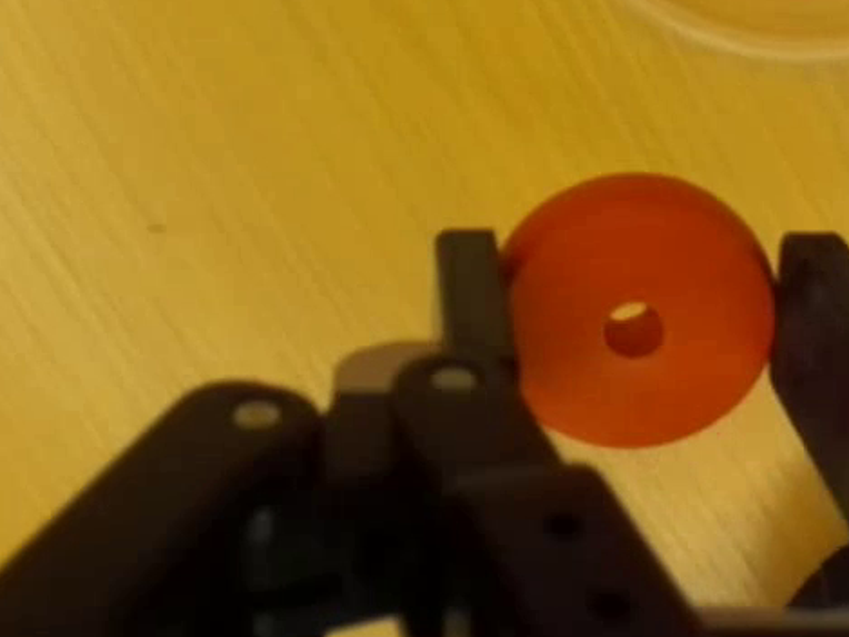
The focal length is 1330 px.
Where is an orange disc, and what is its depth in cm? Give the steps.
Pixel: (636, 266)
Edge pixels: (623, 176), (661, 441)
Span in the image = √((661 - 623)² + (441 - 176)²) = 268 px
Real span ≈ 3.6 cm
Distance = focal length · real span / span in the image = 1330 · 3.6 / 268 = 17.9 cm
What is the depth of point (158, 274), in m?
0.373
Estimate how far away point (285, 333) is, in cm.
37.1
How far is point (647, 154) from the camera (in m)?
0.335
